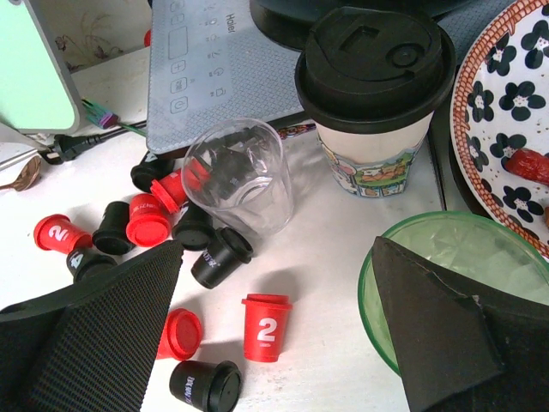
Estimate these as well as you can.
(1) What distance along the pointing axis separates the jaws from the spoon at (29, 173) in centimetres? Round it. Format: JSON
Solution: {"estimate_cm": 18}
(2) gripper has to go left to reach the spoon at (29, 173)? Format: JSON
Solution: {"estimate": true}
